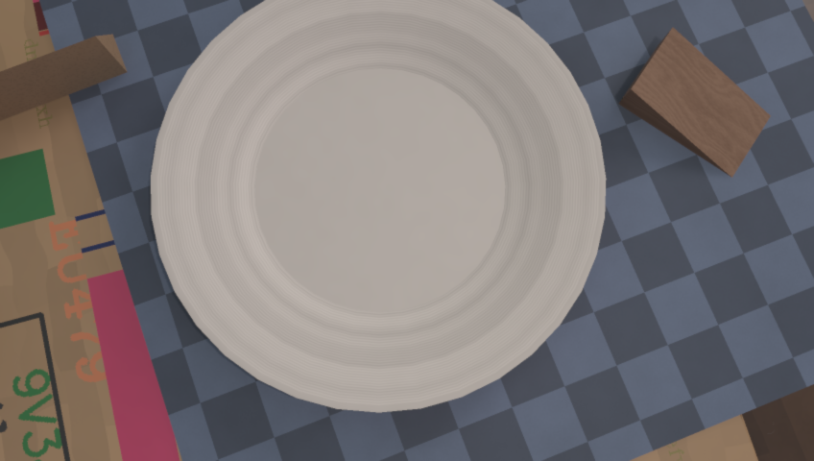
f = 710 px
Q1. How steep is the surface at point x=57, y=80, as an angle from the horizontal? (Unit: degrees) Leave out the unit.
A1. 90

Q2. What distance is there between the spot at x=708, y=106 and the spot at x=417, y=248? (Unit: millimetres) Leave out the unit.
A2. 180

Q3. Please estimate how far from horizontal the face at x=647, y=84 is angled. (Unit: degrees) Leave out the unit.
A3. 16

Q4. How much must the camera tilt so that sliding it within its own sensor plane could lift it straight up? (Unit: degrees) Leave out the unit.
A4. 79

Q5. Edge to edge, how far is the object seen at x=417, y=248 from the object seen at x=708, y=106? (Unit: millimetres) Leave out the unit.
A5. 25

